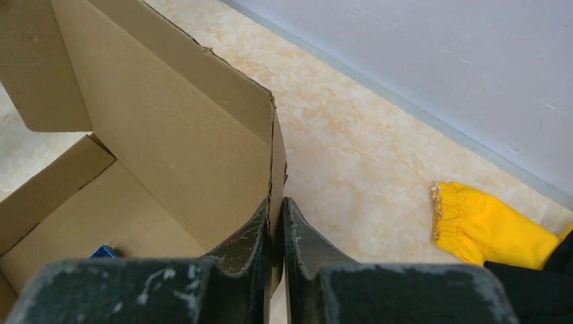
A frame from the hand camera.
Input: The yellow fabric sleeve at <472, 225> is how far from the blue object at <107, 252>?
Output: 42.6 centimetres
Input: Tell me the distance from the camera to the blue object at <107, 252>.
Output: 33.4 centimetres
